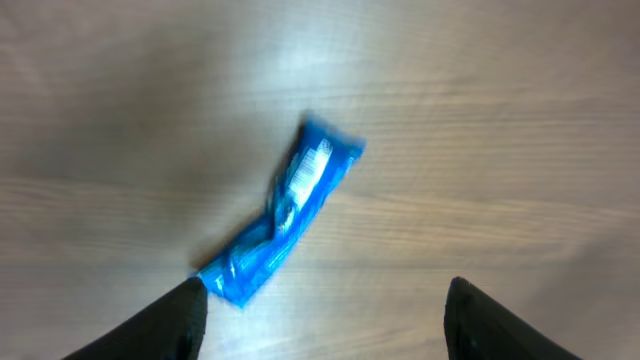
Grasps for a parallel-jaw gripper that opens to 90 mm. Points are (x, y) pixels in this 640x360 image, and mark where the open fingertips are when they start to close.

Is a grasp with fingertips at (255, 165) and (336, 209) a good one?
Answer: Yes

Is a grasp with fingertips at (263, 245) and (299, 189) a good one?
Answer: No

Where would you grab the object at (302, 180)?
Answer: [[250, 198], [310, 234]]

